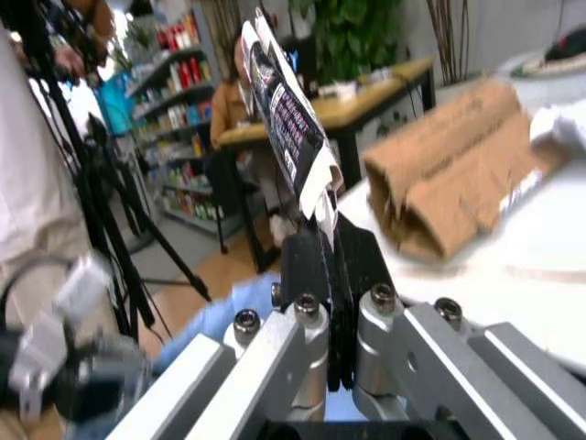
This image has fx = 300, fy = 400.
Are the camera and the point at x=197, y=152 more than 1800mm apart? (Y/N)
Y
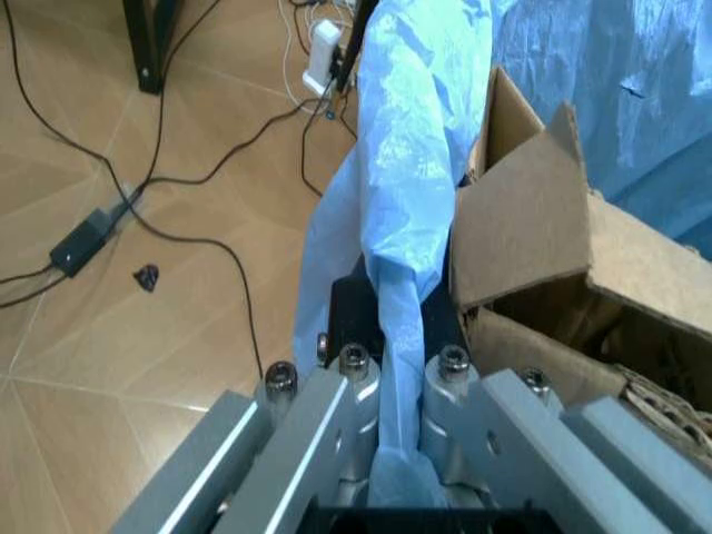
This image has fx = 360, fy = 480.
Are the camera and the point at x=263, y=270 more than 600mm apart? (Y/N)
Y
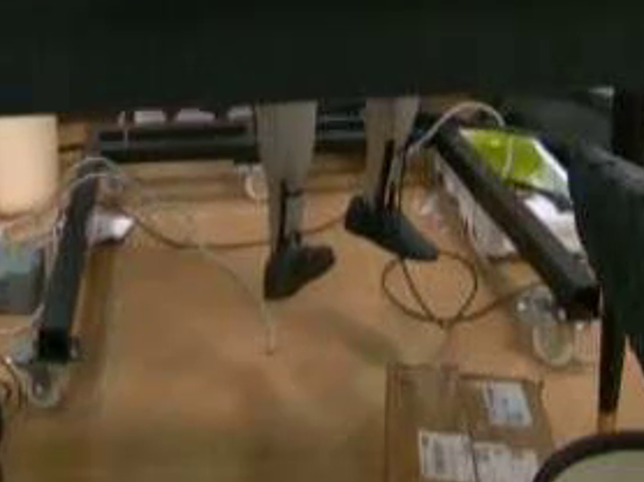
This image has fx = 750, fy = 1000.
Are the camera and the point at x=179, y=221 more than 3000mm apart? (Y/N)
N
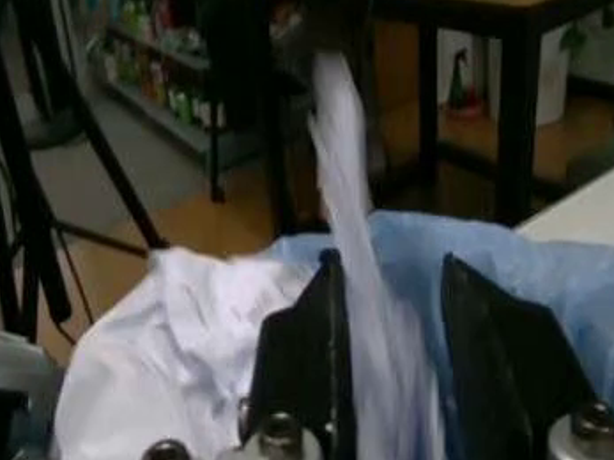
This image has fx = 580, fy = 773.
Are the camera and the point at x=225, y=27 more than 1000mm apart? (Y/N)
Y
